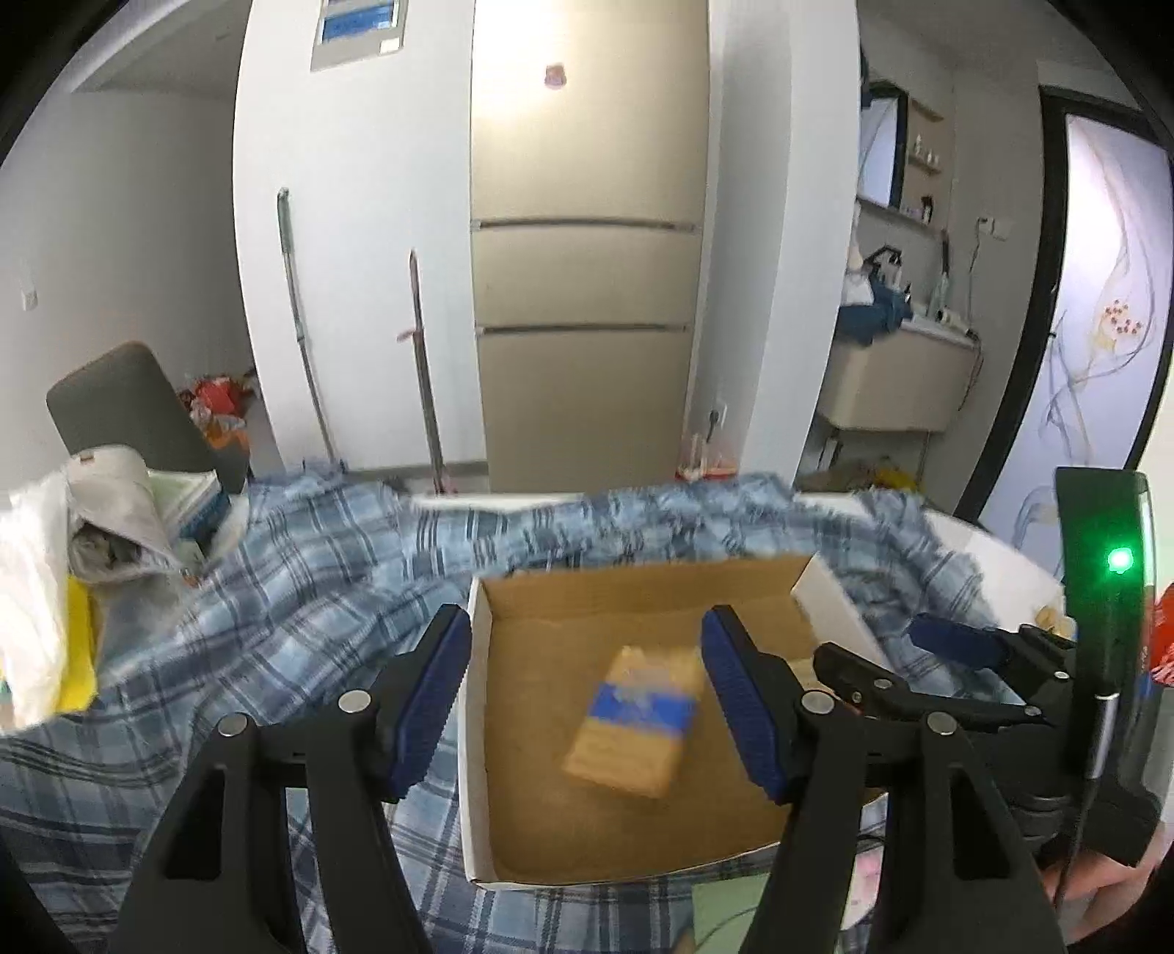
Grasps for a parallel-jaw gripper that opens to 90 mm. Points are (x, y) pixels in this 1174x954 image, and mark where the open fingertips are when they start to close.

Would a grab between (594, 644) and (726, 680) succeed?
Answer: No

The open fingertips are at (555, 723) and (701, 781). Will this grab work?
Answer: Yes

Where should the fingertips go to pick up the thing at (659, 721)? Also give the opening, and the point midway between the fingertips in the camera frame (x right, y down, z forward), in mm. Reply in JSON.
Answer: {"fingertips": [[577, 700], [702, 740]], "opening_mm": 75, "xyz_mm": [30, 128, 231]}

